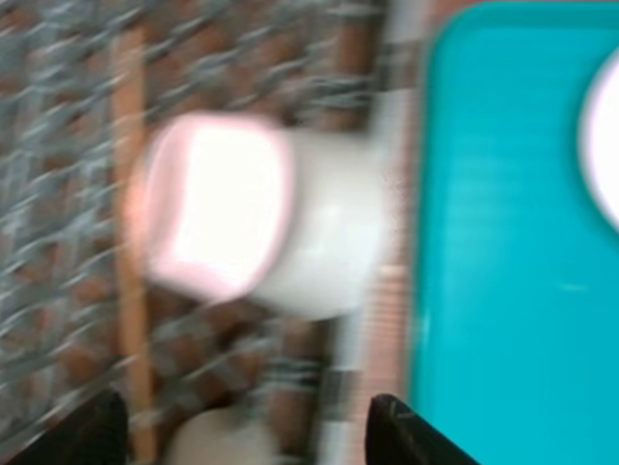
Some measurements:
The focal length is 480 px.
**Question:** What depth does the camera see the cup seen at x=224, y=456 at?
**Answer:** The cup seen at x=224, y=456 sits 28.4 cm from the camera.

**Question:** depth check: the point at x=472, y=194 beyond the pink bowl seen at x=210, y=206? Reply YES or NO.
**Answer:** YES

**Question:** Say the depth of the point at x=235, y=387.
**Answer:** The camera is separated from the point at x=235, y=387 by 35.6 cm.

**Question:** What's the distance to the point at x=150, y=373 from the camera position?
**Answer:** Seen from the camera, the point at x=150, y=373 lies at a depth of 35.1 cm.

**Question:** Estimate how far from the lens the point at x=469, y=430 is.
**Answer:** The distance from the camera to the point at x=469, y=430 is 36.7 cm.

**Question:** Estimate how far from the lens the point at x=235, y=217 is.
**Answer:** The point at x=235, y=217 sits 24.9 cm from the camera.

